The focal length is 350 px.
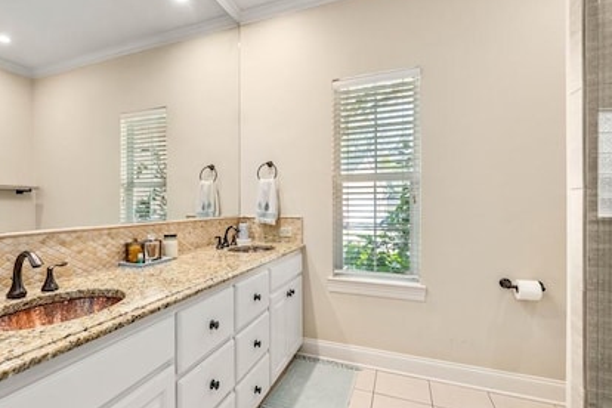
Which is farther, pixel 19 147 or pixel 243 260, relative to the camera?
pixel 243 260

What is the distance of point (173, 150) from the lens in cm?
217

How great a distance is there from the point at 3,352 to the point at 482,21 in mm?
2815

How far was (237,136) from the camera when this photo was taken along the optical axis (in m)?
2.80

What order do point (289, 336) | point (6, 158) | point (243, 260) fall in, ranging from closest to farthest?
1. point (6, 158)
2. point (243, 260)
3. point (289, 336)

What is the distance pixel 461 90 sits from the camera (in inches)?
94.4

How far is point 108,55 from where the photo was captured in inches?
64.3

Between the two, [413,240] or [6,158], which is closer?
[6,158]

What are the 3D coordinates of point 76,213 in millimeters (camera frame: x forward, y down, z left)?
(1407, 44, 1043)

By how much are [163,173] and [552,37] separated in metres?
2.41

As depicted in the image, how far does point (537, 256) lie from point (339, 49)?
184 centimetres

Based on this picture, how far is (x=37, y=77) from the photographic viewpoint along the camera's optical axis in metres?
1.24

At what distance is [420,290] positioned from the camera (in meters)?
2.48

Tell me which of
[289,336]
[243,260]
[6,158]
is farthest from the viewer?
[289,336]

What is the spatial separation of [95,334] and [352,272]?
2084 mm

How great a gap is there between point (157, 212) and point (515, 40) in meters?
2.38

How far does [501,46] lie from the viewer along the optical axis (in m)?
2.34

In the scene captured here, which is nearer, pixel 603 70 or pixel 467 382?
pixel 603 70

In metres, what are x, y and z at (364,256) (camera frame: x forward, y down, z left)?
(2.63, 0.38, -0.39)

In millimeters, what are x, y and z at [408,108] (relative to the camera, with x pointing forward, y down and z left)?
(2510, -646, -655)

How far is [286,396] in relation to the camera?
2.11 meters

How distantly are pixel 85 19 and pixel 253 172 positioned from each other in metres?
1.57

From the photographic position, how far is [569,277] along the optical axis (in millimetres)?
1318
